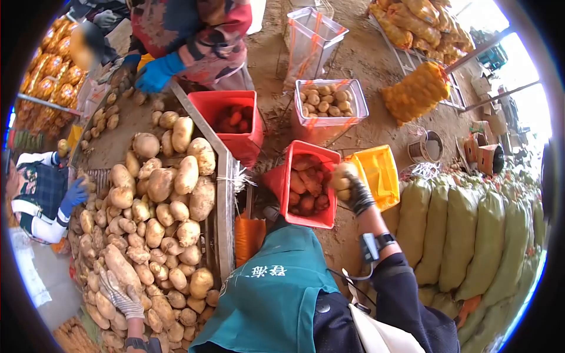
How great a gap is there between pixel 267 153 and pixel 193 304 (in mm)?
1034

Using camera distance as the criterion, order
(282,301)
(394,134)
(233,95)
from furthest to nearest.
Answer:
(394,134), (233,95), (282,301)

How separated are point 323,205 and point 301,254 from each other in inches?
15.65

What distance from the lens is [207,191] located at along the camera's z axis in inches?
17.14

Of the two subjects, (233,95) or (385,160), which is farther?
(385,160)

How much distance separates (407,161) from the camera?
1329mm

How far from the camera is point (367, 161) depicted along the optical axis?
1.104 meters

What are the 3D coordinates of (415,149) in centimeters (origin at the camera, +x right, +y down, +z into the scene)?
(111.2, -26.5, 116.3)

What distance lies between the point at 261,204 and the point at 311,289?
1.013 metres

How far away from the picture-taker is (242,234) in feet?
2.331

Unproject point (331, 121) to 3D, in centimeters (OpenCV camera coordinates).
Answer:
(21.2, -24.9, 69.9)

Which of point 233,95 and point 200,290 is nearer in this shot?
point 200,290

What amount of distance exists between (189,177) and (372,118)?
143.0 centimetres

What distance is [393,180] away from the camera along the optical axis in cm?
69.5

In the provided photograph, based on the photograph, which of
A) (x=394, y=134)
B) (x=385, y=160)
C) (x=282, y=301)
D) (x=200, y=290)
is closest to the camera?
(x=282, y=301)

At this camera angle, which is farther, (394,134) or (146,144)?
(394,134)

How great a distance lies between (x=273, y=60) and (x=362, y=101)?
1.049m

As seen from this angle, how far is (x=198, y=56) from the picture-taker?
0.361 metres

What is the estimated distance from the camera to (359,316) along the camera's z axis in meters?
0.193

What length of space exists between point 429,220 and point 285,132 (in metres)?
1.185

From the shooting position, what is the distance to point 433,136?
3.347ft

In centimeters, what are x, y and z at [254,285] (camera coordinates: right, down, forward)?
(-4.4, 17.8, 27.1)

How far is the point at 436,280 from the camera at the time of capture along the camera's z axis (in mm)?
694
